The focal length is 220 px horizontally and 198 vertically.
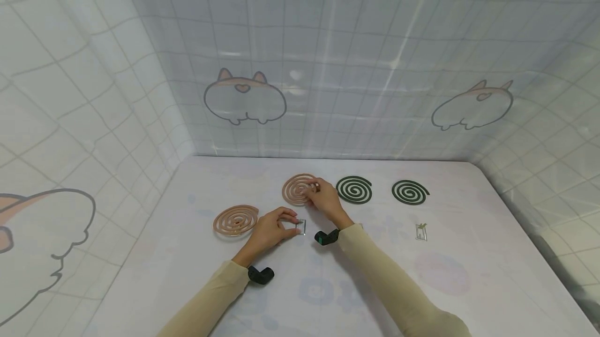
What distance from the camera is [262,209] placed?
0.607m

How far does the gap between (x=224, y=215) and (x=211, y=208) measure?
6.2 cm

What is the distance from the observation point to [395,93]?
54.6 cm

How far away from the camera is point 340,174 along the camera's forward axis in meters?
0.698

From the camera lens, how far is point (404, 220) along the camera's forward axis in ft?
1.957

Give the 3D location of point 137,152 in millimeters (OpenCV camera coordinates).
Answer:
(-382, -41, 485)

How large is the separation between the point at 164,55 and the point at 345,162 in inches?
22.84

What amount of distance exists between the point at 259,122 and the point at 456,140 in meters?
0.619

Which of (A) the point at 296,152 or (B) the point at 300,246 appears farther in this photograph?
(A) the point at 296,152

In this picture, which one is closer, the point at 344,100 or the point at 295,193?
the point at 344,100

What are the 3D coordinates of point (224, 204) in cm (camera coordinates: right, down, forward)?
(-23.5, 11.2, 61.3)

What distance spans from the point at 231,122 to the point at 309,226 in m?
0.388

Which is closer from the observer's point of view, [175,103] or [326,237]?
[326,237]

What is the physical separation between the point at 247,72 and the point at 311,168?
0.365 meters

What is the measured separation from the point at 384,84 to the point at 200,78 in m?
0.437

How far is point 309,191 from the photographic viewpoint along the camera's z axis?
59.4cm

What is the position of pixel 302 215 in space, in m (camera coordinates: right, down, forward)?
(-0.015, 0.143, 0.600)

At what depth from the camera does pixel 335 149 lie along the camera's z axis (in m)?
0.717

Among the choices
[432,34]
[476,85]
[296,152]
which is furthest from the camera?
[296,152]

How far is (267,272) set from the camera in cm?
46.9

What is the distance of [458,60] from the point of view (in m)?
0.486

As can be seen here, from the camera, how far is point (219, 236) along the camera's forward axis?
547 millimetres

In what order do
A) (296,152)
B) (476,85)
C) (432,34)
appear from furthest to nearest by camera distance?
(296,152)
(476,85)
(432,34)
